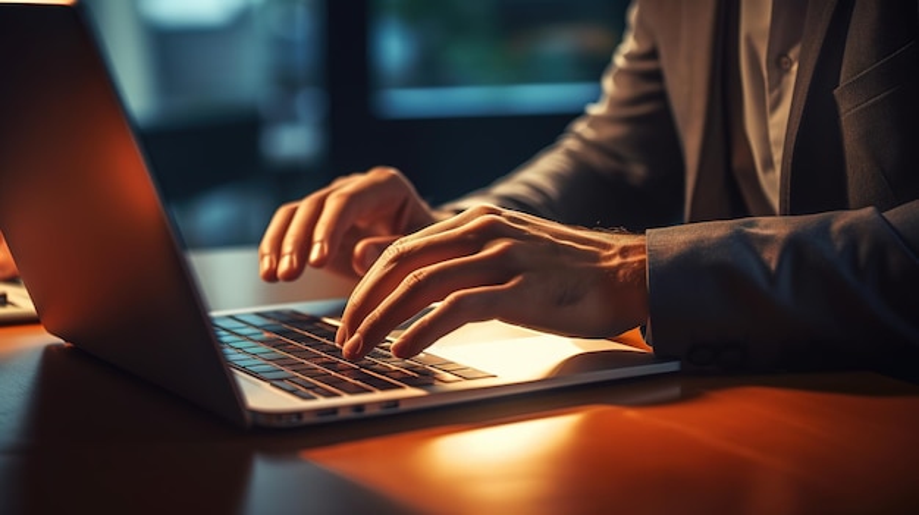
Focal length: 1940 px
the laptop keyboard z-depth (m)	1.2
depth at the point at column 570, row 238 (m)	1.3
the point at column 34, row 437 depth (from camera) (m)	1.1
depth to the point at column 41, row 41 (m)	1.1
true distance the point at column 750, row 232 to the laptop keyboard at column 322, row 360 (m)	0.3
measured depth of the point at column 750, row 232 (m)	1.3
